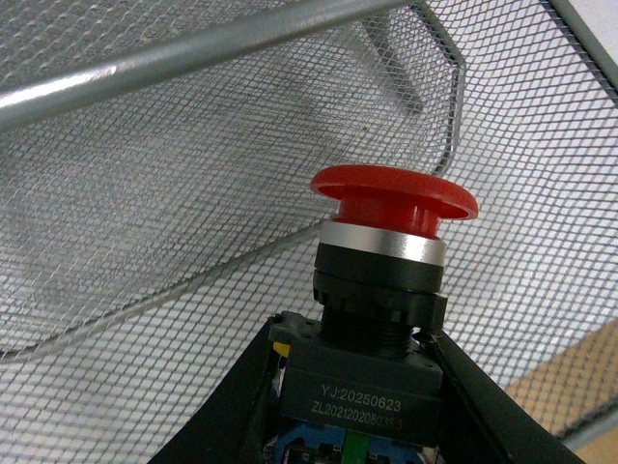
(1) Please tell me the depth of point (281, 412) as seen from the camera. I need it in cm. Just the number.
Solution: 7.5
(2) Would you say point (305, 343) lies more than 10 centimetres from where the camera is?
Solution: No
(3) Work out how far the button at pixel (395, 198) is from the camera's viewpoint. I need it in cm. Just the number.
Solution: 7.8
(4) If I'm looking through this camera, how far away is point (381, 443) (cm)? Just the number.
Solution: 7.4
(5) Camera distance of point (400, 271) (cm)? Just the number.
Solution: 7.6
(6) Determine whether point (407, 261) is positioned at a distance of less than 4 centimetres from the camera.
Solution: No
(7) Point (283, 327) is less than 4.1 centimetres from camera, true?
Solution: No
